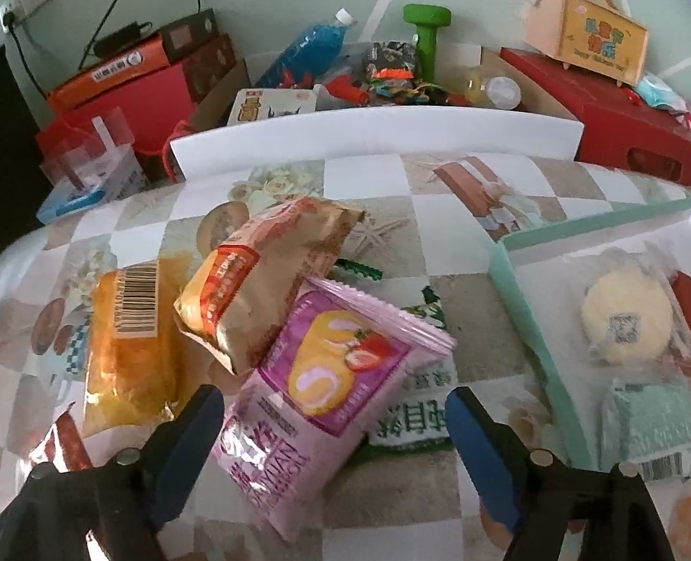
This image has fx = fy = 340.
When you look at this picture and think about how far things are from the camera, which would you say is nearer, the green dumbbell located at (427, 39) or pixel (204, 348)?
pixel (204, 348)
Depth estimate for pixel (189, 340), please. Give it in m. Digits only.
0.177
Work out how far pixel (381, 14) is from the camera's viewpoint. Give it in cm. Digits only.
41.2
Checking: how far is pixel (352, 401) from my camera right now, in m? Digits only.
0.104
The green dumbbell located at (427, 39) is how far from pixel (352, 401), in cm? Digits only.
51.9
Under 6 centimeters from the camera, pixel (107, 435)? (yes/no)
no
